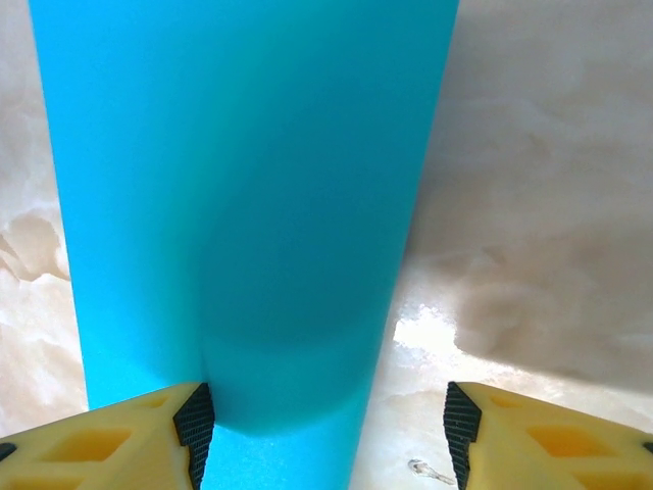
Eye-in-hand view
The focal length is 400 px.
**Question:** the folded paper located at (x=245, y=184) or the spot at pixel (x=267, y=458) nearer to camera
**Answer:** The folded paper located at (x=245, y=184)

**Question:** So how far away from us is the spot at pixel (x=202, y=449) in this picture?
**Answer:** 8.9 centimetres

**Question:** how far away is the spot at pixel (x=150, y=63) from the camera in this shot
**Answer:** 8.3 centimetres

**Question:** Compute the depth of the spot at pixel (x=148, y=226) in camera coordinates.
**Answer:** 9.3 centimetres

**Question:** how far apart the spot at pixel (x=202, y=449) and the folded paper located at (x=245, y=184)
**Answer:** 6.0 centimetres

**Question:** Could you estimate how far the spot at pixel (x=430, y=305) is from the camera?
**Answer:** 10.4 centimetres

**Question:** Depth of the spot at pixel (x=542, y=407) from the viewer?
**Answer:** 7.5 centimetres

